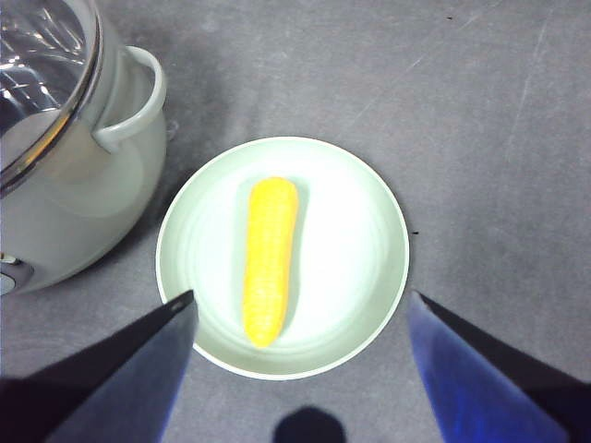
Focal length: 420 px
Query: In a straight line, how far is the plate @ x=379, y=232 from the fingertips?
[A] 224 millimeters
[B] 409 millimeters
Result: A
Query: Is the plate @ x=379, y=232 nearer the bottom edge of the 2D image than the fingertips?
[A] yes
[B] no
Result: B
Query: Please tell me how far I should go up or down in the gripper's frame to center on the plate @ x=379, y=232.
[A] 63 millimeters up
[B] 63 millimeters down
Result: B
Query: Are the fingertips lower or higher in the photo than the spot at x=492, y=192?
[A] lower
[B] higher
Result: A
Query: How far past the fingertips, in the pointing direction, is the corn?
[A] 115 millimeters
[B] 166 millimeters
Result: B
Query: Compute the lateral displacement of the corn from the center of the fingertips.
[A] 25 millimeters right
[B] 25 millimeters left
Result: B
